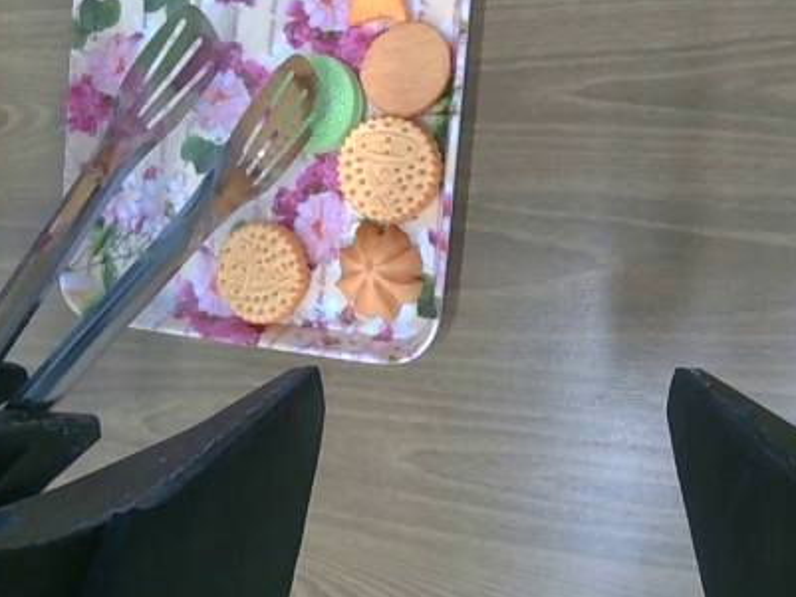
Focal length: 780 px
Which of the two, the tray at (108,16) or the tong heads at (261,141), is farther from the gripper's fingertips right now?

tray

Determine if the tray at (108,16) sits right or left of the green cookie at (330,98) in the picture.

left

